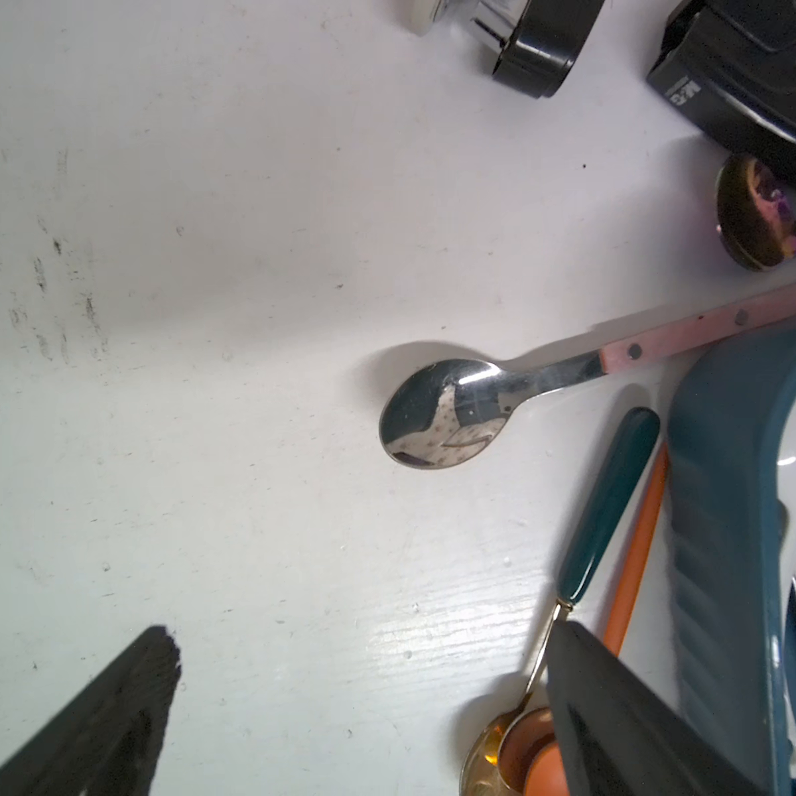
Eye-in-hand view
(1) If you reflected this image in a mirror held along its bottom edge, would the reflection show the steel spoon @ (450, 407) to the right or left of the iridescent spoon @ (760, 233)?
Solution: left
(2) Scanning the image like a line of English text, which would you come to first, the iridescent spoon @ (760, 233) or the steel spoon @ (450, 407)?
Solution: the steel spoon
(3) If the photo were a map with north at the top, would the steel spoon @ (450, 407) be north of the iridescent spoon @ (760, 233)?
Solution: no
